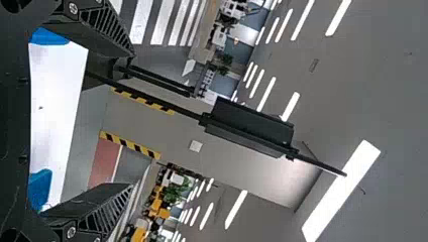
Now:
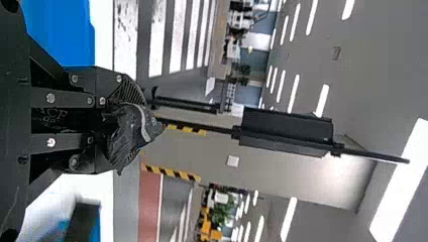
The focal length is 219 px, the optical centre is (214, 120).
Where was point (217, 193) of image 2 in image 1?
[174, 173]
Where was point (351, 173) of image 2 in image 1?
[299, 177]
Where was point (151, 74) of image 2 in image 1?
[131, 40]
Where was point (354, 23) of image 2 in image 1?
[336, 42]
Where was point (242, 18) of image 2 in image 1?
[235, 7]
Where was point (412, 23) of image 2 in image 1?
[380, 56]
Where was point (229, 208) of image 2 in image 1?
[183, 190]
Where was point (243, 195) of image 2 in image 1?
[199, 180]
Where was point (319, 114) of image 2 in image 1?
[285, 118]
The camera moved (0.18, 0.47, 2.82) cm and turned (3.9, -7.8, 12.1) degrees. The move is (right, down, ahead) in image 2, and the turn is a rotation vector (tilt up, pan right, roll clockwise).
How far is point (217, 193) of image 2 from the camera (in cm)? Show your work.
Match in image 1: (174, 173)
Lens distortion: small
Corrected for the turn = (174, 173) rotated by (-3.9, 7.8, -12.1) degrees = (217, 192)
Shift in y = 192 - 193 = -1 px, too small to triangulate
Depth: about 939.7 cm
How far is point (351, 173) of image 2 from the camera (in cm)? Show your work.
Match in image 1: (299, 177)
Lens distortion: small
Corrected for the turn = (299, 177) rotated by (-3.9, 7.8, -12.1) degrees = (350, 173)
Shift in x = 350 - 351 = -1 px, too small to triangulate
Depth: about 243.2 cm
